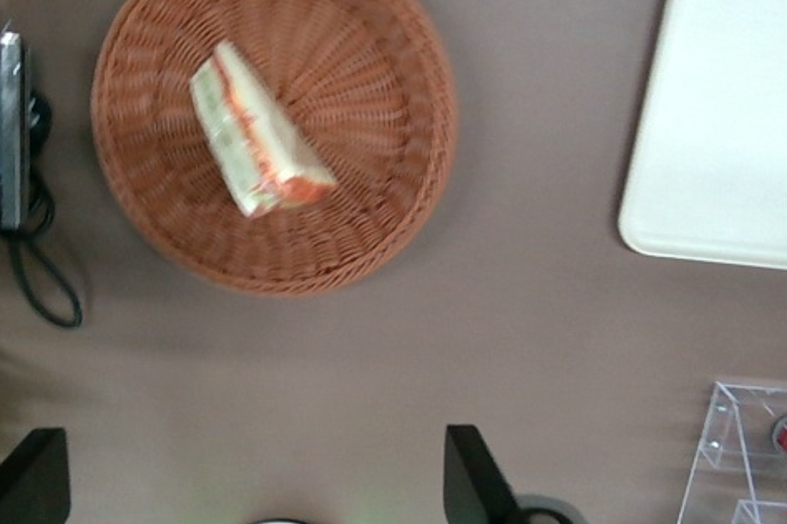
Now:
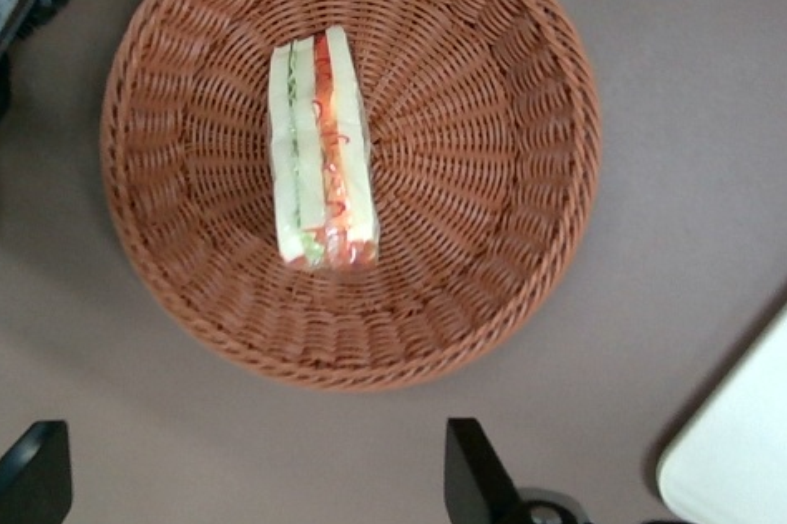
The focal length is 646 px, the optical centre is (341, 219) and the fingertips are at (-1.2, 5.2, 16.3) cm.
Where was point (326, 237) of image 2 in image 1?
[265, 188]
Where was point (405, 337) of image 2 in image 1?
[380, 223]
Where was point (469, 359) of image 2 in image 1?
[424, 218]
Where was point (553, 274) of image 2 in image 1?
[447, 133]
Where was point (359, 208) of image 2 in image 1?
[279, 159]
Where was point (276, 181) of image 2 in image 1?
[223, 167]
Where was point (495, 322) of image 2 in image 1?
[426, 185]
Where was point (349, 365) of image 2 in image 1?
[349, 261]
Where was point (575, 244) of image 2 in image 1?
[454, 104]
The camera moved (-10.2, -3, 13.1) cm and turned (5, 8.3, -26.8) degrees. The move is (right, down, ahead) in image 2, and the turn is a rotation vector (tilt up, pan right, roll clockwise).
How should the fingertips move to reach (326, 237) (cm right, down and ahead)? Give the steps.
Match in image 1: (265, 188)
Lens distortion: small
Corrected for the turn = (265, 188) rotated by (-5, -8.3, 26.8) degrees = (181, 189)
Shift in x = 181 - 326 = -145 px
Pixels from centre = 181 - 341 = -160 px
Depth = (focal length * move right - pixels from centre * move ahead) / shift = (646 * (-10.2) - (-160) * 13.1) / (-145) = (-6589.2 - (-2096)) / (-145) = -4493.2 / (-145) = 31.0 cm
Right of the camera = (x - centre x) * depth / focal length = (326 - 341) * 31.0 / 646 = -0.7 cm
Down from the camera = (y - centre y) * depth / focal length = (237 - 219) * 31.0 / 646 = 0.9 cm
From the fingertips = (right, down, depth) - fingertips = (-0.7, 0.9, 31.0) - (-1.2, 5.2, 16.3) = (0.5, -4.3, 14.7) cm
Would closing now pinch that exact spot? no
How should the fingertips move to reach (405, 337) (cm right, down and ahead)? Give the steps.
Match in image 1: (380, 223)
Lens distortion: small
Corrected for the turn = (380, 223) rotated by (-5, -8.3, 26.8) degrees = (270, 273)
Shift in x = 270 - 405 = -135 px
Pixels from centre = 270 - 341 = -71 px
Depth = (focal length * move right - pixels from centre * move ahead) / shift = (646 * (-10.2) - (-71) * 13.1) / (-135) = (-6589.2 - (-930.1)) / (-135) = -5659.1 / (-135) = 41.9 cm
Right of the camera = (x - centre x) * depth / focal length = (405 - 341) * 41.9 / 646 = 4.2 cm
Down from the camera = (y - centre y) * depth / focal length = (337 - 219) * 41.9 / 646 = 7.7 cm
From the fingertips = (right, down, depth) - fingertips = (4.2, 7.7, 41.9) - (-1.2, 5.2, 16.3) = (5.4, 2.5, 25.6) cm
Would closing now pinch that exact spot? no
